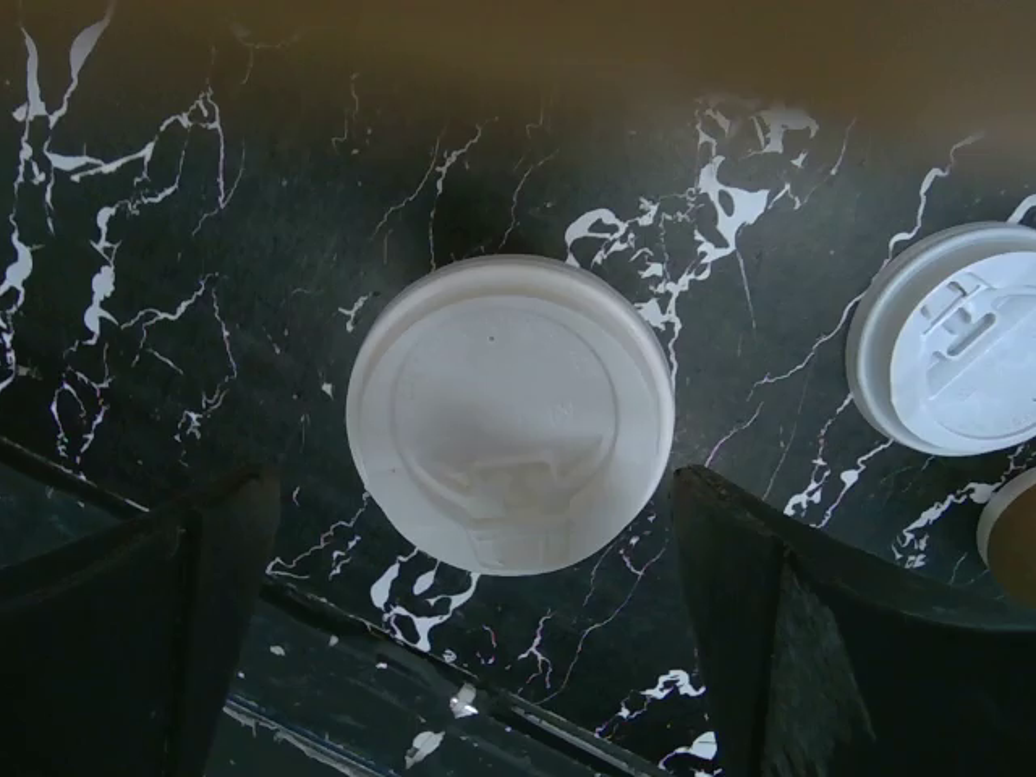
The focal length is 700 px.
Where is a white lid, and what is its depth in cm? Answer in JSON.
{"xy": [512, 413], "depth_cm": 18.0}
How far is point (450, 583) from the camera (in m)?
0.320
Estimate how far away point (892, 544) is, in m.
0.302
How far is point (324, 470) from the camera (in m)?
0.304
